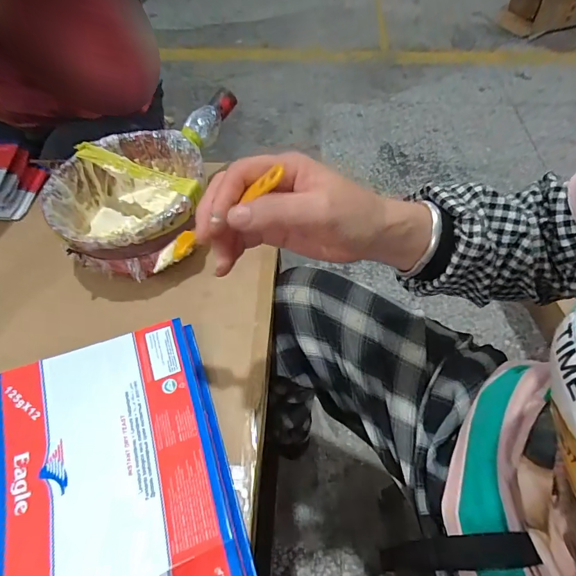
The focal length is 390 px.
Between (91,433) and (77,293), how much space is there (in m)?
0.197

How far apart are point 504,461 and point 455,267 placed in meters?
0.165

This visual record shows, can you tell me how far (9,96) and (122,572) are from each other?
2.720ft

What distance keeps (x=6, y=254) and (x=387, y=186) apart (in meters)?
1.529

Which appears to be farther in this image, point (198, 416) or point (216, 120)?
point (216, 120)

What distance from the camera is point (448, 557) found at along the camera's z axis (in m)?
0.316

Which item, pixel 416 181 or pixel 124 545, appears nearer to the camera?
pixel 124 545

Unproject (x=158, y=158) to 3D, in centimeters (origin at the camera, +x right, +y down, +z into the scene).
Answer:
(-18.6, -18.6, 56.5)

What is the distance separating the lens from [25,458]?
1.266 feet

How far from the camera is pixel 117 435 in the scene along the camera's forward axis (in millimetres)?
394

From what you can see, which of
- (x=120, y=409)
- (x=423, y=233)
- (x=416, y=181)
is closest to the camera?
(x=423, y=233)

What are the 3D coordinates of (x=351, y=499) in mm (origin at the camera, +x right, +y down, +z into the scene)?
(161, 539, 1004)

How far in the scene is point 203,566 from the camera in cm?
31.3

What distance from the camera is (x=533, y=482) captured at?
27.4 centimetres

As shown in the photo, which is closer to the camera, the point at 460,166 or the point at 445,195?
the point at 445,195

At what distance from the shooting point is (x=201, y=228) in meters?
0.254

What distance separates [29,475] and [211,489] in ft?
0.593

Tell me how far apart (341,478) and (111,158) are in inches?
36.29

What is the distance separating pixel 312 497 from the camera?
1005 millimetres

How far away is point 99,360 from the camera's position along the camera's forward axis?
17.12 inches

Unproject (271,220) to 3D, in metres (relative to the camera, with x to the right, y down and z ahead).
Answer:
(-0.010, -0.040, 0.233)

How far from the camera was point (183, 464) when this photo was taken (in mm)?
369

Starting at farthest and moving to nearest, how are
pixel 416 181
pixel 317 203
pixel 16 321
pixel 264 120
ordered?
1. pixel 264 120
2. pixel 416 181
3. pixel 16 321
4. pixel 317 203
